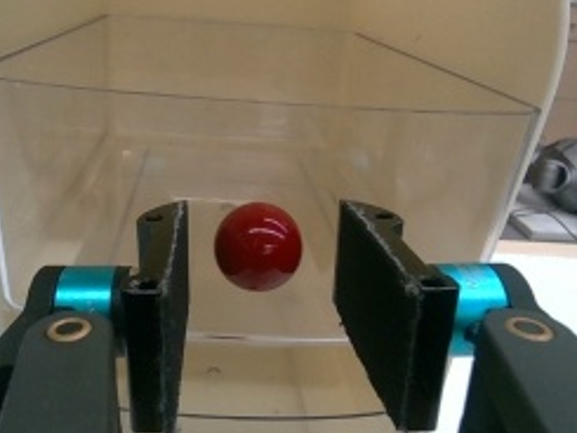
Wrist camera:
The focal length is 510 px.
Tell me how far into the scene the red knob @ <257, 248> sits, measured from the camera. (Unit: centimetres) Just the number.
10.9
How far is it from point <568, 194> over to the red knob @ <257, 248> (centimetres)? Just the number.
234.9
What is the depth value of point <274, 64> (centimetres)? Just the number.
25.6
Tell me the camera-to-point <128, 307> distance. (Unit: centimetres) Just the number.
7.2
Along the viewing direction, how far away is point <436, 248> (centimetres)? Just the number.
13.1
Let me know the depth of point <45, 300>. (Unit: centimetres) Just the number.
7.3
